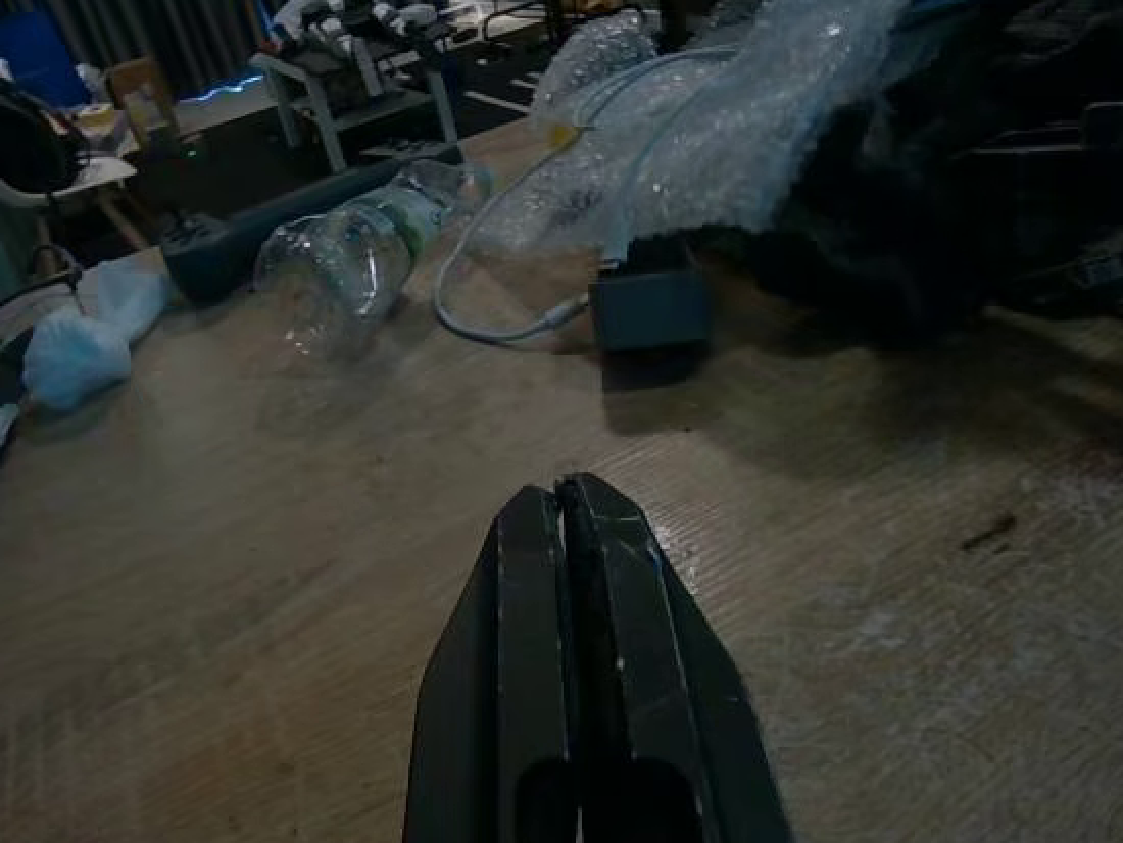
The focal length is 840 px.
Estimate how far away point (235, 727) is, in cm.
22.5
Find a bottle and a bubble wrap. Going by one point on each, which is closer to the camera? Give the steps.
Bottle: at (333, 270), depth ≈ 38.2 cm
Bubble wrap: at (609, 45), depth ≈ 50.7 cm
Depths: 38.2 < 50.7
Closer: bottle
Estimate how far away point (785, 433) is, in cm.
27.8
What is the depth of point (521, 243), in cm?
42.4
